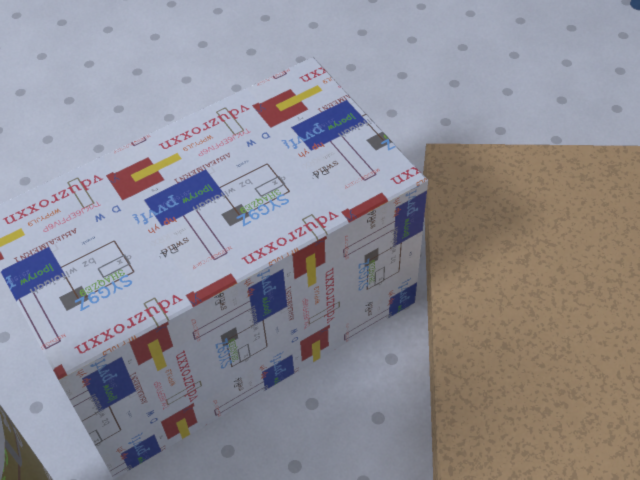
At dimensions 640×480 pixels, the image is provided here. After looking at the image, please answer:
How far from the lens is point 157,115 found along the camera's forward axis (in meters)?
0.426

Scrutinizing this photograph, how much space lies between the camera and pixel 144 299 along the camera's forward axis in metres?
0.277

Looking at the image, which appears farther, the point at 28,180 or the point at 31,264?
the point at 28,180

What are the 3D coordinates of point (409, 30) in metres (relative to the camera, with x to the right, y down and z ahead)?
(0.044, -0.102, 0.454)

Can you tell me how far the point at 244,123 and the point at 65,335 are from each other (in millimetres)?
95

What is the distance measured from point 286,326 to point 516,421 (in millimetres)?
84

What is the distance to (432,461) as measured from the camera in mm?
327

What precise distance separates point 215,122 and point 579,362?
0.495 ft

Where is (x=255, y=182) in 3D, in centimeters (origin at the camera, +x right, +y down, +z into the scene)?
(-2.1, -1.9, 30.2)

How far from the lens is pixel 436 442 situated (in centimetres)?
31.1

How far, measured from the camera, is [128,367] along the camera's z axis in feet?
0.916

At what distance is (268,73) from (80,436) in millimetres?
192

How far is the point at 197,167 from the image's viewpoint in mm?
306

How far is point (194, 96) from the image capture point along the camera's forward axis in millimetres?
432

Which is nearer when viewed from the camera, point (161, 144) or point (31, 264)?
point (31, 264)

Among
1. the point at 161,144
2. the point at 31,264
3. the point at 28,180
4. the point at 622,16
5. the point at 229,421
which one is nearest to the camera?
the point at 31,264

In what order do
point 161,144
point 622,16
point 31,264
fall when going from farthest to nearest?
point 622,16, point 161,144, point 31,264

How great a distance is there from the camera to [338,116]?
31.8 cm

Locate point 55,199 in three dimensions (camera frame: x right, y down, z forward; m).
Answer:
(-0.085, -0.013, 0.300)

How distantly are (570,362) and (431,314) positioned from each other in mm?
52

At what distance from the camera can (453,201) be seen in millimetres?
366

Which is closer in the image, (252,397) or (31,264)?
(31,264)

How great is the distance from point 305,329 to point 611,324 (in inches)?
4.30
